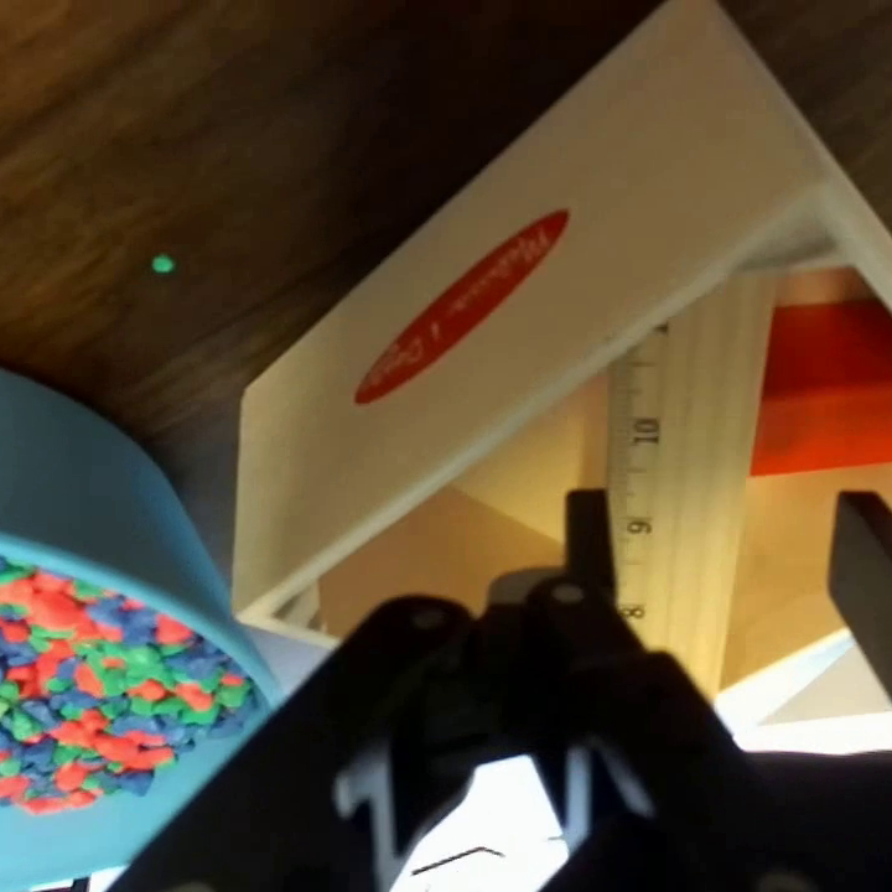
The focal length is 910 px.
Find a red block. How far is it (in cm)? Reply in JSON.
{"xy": [846, 395], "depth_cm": 21.4}
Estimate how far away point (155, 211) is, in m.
0.176
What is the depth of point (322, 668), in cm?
10.7
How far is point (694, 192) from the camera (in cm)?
13.0
